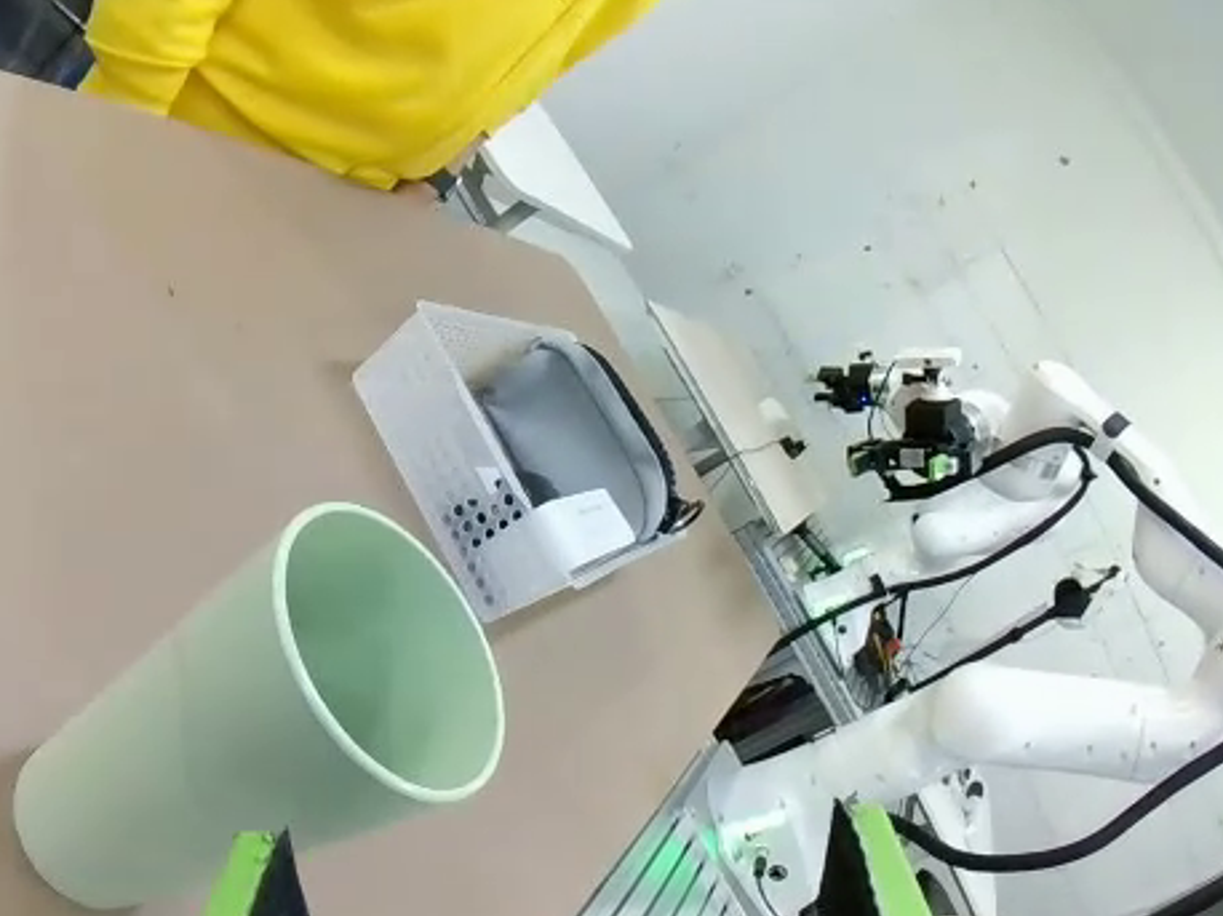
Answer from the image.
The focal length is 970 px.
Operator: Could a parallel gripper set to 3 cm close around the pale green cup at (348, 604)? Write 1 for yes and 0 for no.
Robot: 0
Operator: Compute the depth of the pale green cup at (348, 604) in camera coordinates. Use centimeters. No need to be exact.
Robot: Roughly 30 cm from the viewpoint.
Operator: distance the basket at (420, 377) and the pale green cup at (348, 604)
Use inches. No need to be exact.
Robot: I'd say 13 in.
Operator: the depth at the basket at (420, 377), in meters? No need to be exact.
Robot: 0.61 m from the camera.
